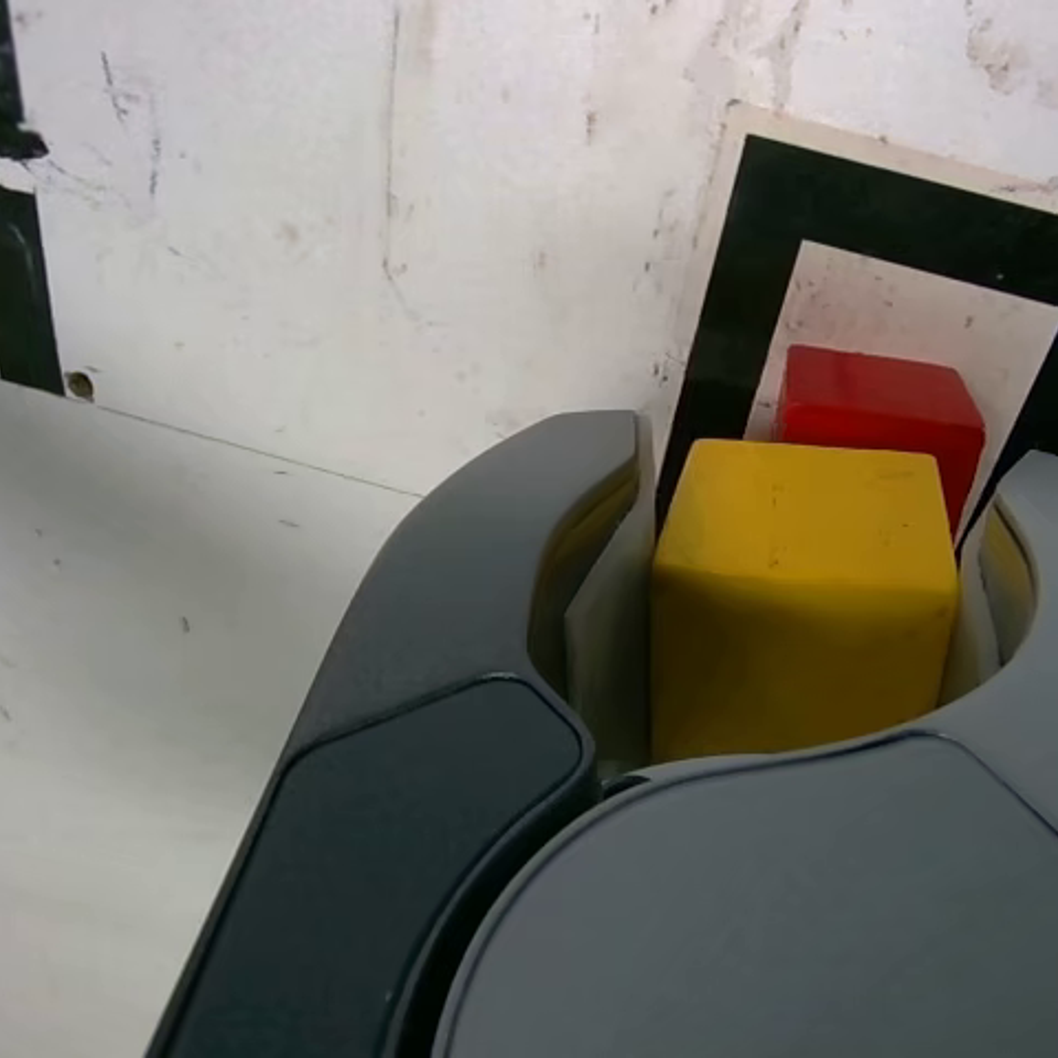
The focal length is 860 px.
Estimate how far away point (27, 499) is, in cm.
26.4
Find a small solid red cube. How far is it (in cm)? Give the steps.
Pixel: (840, 397)
Opposite edges: (787, 363), (978, 464)
Size in the image = sqrt((978 - 787)**2 + (464 - 363)**2) = 216 px
Actual size ~ 4.7 cm
Distance = focal length * actual size / size in the image = 860 * 4.7 / 216 = 18.7 cm
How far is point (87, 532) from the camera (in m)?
0.266
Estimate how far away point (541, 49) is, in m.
0.184
